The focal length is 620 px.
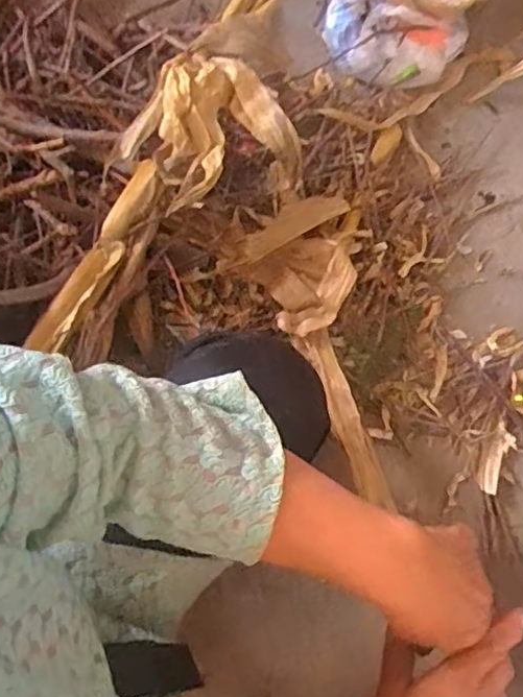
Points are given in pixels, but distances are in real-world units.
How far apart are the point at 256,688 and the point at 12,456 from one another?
0.656 metres

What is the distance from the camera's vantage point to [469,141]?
0.890m

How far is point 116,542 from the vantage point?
0.437 meters

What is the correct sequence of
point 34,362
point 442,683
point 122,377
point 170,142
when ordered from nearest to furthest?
point 34,362 → point 122,377 → point 442,683 → point 170,142

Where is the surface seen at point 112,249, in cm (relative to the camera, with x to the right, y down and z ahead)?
(-16.2, -10.8, 67.1)

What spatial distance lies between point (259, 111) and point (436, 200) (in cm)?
30.7

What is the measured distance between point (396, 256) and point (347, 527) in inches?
21.16

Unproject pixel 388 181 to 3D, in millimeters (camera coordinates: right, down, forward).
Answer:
(180, -237, 866)

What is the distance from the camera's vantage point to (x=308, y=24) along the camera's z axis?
0.909m

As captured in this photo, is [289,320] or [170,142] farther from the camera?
[289,320]

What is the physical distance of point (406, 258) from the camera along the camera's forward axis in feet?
2.806

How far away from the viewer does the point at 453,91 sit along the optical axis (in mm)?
889

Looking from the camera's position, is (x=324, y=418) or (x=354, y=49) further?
(x=354, y=49)

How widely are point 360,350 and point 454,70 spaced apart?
43.3cm

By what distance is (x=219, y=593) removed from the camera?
86.2 centimetres

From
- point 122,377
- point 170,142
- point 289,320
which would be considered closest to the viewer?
point 122,377

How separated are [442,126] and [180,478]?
2.405ft

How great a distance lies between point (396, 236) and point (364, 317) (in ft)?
0.411

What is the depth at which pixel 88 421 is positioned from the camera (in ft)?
1.088

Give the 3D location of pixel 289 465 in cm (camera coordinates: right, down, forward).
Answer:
(1.7, 7.1, 38.0)

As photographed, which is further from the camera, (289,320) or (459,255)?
(459,255)

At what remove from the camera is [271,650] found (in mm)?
822

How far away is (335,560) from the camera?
0.372 meters
